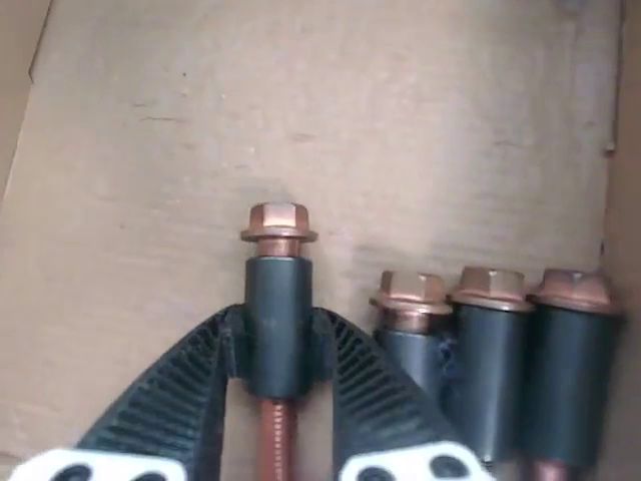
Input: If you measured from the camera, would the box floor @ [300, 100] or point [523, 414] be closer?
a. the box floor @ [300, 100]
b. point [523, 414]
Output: b.
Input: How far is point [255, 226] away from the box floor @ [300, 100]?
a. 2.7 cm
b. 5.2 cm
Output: b.
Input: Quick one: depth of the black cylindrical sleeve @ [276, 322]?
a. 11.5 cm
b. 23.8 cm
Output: a.
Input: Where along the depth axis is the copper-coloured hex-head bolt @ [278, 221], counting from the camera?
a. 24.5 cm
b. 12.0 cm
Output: b.
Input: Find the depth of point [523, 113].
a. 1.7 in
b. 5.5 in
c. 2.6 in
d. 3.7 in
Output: b.
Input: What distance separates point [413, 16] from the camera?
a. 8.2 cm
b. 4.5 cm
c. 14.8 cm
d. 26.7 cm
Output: c.
